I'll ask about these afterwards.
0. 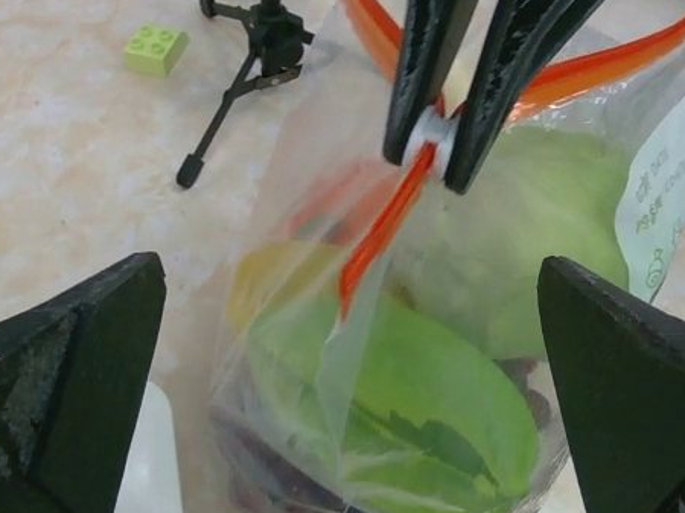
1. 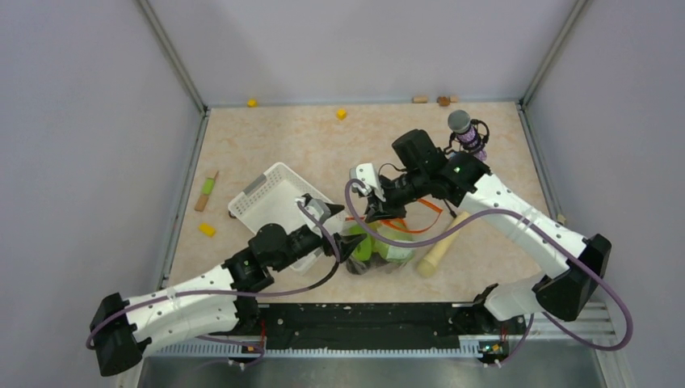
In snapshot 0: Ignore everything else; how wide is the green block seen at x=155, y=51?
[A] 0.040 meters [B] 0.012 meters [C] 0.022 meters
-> A
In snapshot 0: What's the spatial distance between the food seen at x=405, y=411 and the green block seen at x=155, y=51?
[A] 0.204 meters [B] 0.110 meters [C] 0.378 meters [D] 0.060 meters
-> C
